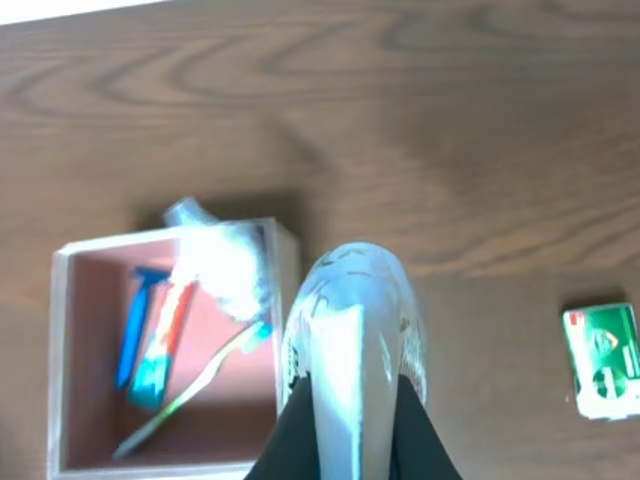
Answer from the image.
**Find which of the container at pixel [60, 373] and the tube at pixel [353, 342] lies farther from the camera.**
The container.

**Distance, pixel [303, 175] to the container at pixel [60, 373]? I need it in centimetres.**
~27.8 cm.

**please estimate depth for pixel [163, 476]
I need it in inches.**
~15.4 in.

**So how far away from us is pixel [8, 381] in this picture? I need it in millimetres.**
~526 mm.

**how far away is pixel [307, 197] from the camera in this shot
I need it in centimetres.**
~49.8 cm.

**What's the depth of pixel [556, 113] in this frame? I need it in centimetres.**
~46.1 cm.

